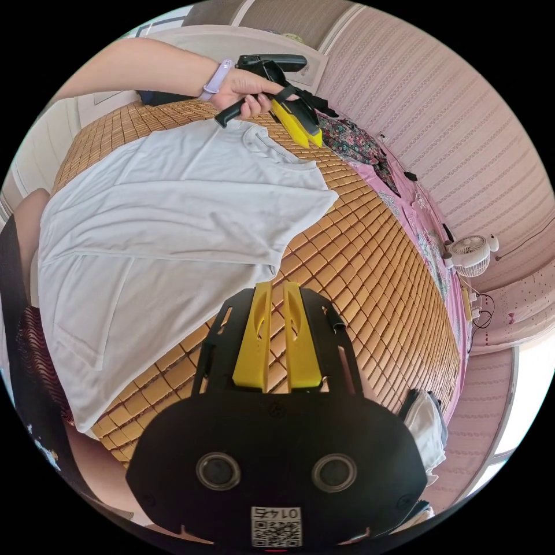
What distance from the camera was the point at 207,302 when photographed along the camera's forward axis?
184 millimetres

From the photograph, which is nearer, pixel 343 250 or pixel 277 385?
pixel 277 385

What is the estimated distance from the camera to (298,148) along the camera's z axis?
37.0 centimetres

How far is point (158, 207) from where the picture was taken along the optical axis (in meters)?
0.199

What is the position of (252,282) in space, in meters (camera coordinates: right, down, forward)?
(-0.030, 0.000, 0.211)

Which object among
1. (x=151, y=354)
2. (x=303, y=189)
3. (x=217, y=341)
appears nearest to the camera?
(x=217, y=341)

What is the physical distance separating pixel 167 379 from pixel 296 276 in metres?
0.217

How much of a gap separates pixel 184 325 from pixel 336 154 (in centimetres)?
63.4

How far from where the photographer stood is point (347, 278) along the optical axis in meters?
0.264

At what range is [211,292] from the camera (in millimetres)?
189

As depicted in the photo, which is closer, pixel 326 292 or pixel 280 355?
pixel 280 355

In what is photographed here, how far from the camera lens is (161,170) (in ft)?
0.716

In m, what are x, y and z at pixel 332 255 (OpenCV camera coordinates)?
(0.099, -0.047, 0.270)

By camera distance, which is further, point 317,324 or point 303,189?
point 303,189

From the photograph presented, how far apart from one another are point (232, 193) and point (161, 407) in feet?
1.085

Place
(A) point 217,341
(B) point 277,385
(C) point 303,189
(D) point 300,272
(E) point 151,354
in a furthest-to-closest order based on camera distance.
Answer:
1. (C) point 303,189
2. (D) point 300,272
3. (B) point 277,385
4. (E) point 151,354
5. (A) point 217,341

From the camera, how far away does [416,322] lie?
0.298m

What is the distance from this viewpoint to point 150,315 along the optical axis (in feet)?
0.518

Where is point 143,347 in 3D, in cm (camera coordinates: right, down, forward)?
(-15.5, 7.6, 14.4)

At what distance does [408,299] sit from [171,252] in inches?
18.78

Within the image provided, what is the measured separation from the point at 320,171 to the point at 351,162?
22.2 cm

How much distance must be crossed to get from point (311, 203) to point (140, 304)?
1.071ft

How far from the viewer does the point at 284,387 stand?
0.595 ft
